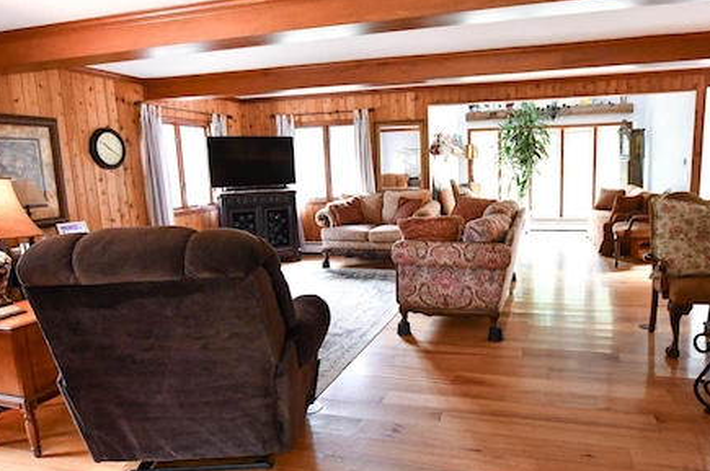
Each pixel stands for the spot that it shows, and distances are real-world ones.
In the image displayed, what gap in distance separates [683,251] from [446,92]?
4296 mm

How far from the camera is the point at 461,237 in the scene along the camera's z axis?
3.63m

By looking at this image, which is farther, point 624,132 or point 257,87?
point 624,132

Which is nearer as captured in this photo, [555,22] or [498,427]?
[498,427]

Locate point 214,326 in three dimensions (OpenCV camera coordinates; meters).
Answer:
(-0.54, 0.36, 1.89)

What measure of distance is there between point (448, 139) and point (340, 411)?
6.32m

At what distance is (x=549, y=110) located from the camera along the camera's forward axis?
28.8 ft

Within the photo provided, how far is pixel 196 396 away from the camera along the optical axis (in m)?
2.04

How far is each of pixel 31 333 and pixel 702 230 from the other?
4180mm

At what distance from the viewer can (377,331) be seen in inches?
152

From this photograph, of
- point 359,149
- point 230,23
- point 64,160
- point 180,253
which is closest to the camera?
point 180,253

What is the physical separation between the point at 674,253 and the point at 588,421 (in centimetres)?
162

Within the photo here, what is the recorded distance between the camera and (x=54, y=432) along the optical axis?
8.86ft

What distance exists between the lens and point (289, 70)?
5619mm

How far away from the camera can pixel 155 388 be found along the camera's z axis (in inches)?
80.8

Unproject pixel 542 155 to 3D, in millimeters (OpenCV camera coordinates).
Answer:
(3701, -1568, 8666)

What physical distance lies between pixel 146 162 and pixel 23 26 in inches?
87.4

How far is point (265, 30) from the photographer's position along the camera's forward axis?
10.4 feet

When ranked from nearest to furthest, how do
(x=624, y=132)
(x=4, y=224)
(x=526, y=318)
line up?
(x=4, y=224), (x=526, y=318), (x=624, y=132)

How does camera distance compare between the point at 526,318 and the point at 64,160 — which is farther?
the point at 64,160

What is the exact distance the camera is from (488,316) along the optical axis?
363cm

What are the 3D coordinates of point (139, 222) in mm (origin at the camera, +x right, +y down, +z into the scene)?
(-2592, -160, 6019)

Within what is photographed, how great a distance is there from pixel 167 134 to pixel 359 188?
274 cm
